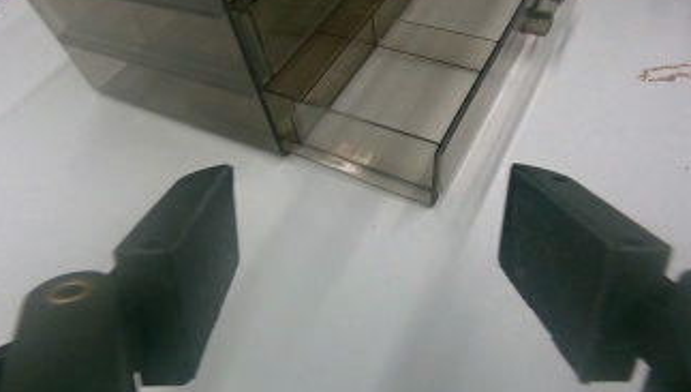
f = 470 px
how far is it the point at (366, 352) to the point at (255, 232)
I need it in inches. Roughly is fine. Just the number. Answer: 3
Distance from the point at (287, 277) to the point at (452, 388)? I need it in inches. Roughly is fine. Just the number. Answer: 3
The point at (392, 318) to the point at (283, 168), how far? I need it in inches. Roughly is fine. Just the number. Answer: 3
